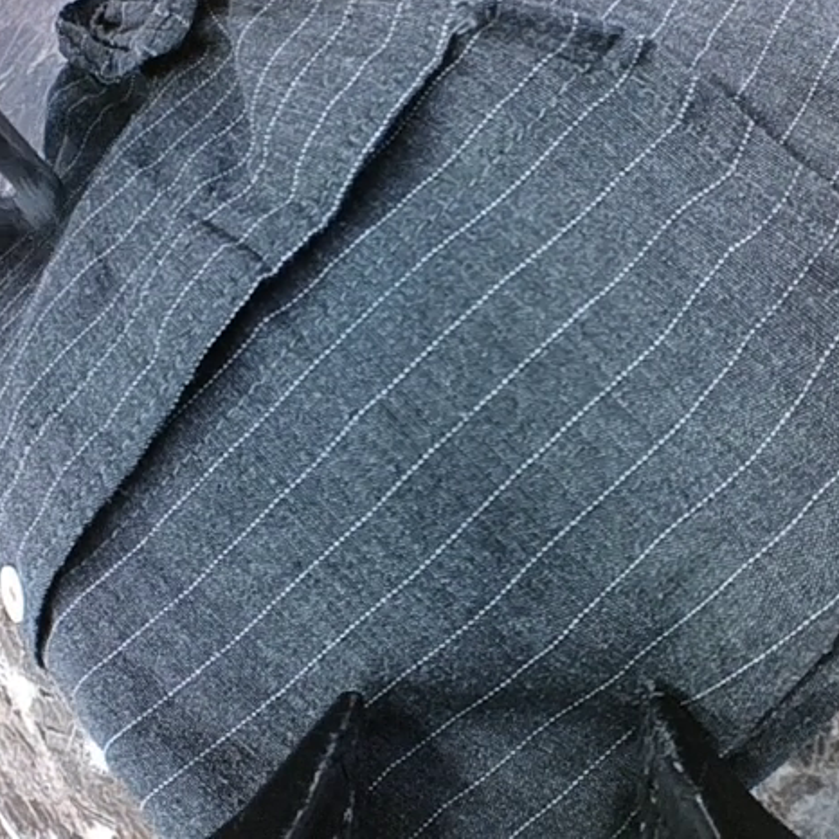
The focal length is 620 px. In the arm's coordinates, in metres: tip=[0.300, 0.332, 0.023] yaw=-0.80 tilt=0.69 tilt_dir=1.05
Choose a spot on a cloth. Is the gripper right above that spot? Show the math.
Cloth: pixel (487, 353)
Going straight down, the gripper lands at: (506, 716)
Gap right in the image: about -0.004 m
Gap up in the image: about 0.065 m
Image right, in the arm's axes = (cos(yaw), sin(yaw)) = (cos(-0.80), sin(-0.80)) = (0.697, -0.717)
Image up, in the arm's axes = (-sin(yaw), cos(yaw)) = (0.717, 0.697)
Move = gap right * image right + gap up * image up = -0.004 * (0.697, -0.717) + 0.065 * (0.717, 0.697) = (0.044, 0.048) m
Target = tip + move = (0.300, 0.332) + (0.044, 0.048) = (0.344, 0.380) m
Length of the move = sqrt(0.044^2 + 0.048^2) = 0.065 m
Lined up (within 0.02 m)? 0.065 >= 0.02, so no
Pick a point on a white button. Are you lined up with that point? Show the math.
White button: pixel (9, 582)
Going straight down, the gripper lands at: (506, 716)
Gap right in the image: about -0.132 m
Gap up in the image: about 0.013 m
Image right, in the arm's axes = (cos(yaw), sin(yaw)) = (cos(-0.80), sin(-0.80)) = (0.697, -0.717)
Image up, in the arm's axes = (-sin(yaw), cos(yaw)) = (0.717, 0.697)
Move = gap right * image right + gap up * image up = -0.132 * (0.697, -0.717) + 0.013 * (0.717, 0.697) = (-0.083, 0.104) m
Target = tip + move = (0.300, 0.332) + (-0.083, 0.104) = (0.217, 0.436) m
Length of the move = sqrt((-0.083)^2 + 0.104^2) = 0.133 m
Lined up (within 0.02 m)? 0.133 >= 0.02, so no
